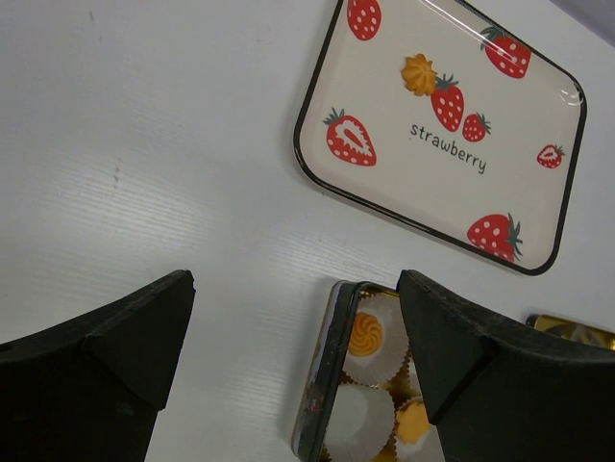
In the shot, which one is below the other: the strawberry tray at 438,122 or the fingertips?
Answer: The fingertips
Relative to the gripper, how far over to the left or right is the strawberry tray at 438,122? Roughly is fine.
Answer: Right 0.15 m
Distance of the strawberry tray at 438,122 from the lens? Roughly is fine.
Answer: 0.41 m
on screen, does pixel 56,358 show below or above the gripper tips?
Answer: Below
